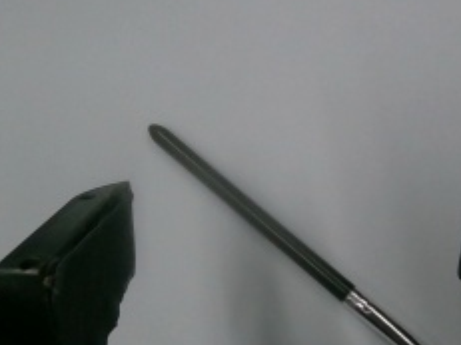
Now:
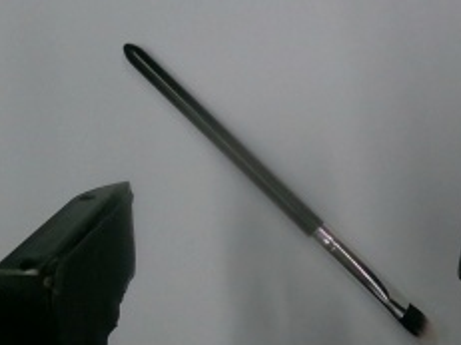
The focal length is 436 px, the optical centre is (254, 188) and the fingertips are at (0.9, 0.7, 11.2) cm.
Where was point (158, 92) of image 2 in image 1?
[179, 165]
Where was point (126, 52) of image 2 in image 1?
[151, 132]
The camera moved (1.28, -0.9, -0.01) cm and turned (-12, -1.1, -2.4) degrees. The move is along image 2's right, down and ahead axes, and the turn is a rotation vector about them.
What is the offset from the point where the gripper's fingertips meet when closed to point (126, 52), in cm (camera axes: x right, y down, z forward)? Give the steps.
Same point in image 1: (151, 132)
Lens distortion: small
With the camera's turn undone = (151, 132) rotated by (12, 1.1, 2.4) degrees = (159, 31)
Shift in x = 159 - 126 = 33 px
Pixels from centre = 159 - 254 = -95 px
Depth = (focal length · move right - pixels from centre · move ahead) / shift = (436 · 1.28 - (-95) · (-0.01)) / 33 = (558.08 - 0.95) / 33 = 557.13 / 33 = 16.9 cm
Right of the camera = (x - centre x) · depth / focal length = (126 - 254) · 16.9 / 436 = -5.0 cm
Down from the camera = (y - centre y) · depth / focal length = (52 - 188) · 16.9 / 436 = -5.3 cm
Offset = (right, down, depth) - fingertips = (-5.0, -5.3, 16.9) - (0.9, 0.7, 11.2) = (-5.9, -6.0, 5.7) cm
If I closed now, would that point be between the fingertips? no
